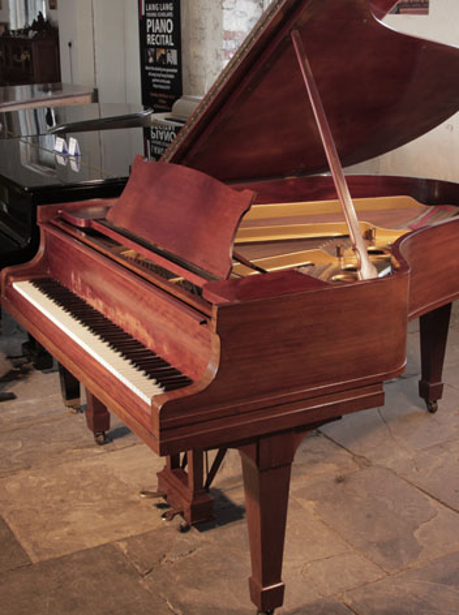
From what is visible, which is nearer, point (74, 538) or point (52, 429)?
point (74, 538)

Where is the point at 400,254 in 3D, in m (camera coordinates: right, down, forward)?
(0.50, -0.16, 2.52)

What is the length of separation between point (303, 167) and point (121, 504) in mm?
1541

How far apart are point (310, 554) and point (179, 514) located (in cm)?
45

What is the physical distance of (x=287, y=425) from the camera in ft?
6.91

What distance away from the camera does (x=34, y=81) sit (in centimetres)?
1100

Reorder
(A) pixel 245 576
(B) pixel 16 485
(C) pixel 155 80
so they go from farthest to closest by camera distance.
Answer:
(C) pixel 155 80 > (B) pixel 16 485 > (A) pixel 245 576

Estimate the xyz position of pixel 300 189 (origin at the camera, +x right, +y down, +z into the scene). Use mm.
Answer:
(299, -497, 3601)

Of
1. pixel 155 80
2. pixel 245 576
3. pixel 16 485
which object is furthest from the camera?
pixel 155 80

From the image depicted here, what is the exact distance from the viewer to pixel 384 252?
9.97ft

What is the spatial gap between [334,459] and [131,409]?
4.41 feet

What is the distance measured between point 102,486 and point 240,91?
144 centimetres

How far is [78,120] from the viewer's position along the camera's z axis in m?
5.36

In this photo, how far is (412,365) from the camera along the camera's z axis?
411 cm

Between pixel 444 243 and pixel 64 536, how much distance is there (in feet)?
5.10

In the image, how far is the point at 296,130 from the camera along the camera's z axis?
3228mm

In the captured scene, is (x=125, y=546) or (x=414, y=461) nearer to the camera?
(x=125, y=546)

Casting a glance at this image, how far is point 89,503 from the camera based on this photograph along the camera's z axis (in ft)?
9.65

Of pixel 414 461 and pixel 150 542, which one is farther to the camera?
pixel 414 461

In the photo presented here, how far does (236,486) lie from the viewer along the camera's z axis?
3.04 meters

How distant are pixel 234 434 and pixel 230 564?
730 millimetres

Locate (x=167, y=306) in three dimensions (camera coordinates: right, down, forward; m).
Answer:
(-0.16, 0.00, 2.19)

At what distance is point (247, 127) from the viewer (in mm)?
3020
